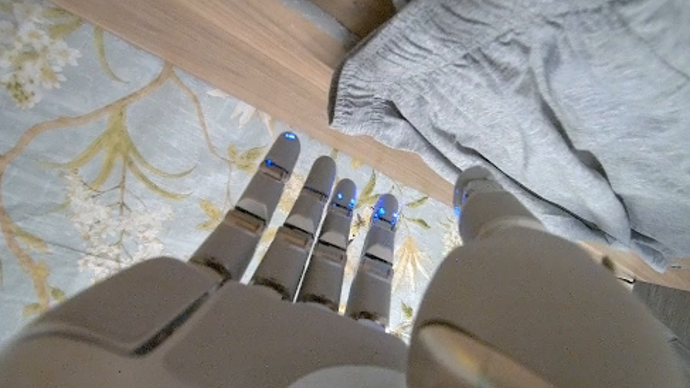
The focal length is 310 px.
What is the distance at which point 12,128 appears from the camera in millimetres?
352

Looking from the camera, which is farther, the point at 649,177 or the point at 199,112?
the point at 199,112

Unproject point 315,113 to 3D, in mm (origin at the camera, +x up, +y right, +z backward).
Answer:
(90, -37, -402)

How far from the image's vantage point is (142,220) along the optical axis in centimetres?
40.3

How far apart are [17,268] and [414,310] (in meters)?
0.581

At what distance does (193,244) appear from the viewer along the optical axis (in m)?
0.429

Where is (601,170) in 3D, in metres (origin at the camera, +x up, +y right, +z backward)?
(0.016, 0.208, -0.261)

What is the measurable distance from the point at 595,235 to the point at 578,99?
0.298 meters

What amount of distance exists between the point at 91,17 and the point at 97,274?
271 millimetres

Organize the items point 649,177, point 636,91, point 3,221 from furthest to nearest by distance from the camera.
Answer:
1. point 3,221
2. point 649,177
3. point 636,91

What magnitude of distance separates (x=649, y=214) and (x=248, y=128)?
469 millimetres

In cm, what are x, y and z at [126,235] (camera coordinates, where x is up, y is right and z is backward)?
(-5.0, -27.8, -39.6)

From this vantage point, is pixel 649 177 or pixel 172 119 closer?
pixel 649 177

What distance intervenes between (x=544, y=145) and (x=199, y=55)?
1.132ft

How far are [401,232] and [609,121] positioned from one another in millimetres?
403

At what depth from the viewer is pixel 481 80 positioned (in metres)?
0.199

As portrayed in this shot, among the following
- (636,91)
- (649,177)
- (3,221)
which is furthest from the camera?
(3,221)

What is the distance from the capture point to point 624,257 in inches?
20.94

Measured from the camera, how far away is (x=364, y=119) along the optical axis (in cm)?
26.4

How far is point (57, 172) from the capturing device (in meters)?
0.367

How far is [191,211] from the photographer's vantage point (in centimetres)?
42.8

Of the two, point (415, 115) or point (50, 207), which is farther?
point (50, 207)

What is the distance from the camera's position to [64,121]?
1.218 ft
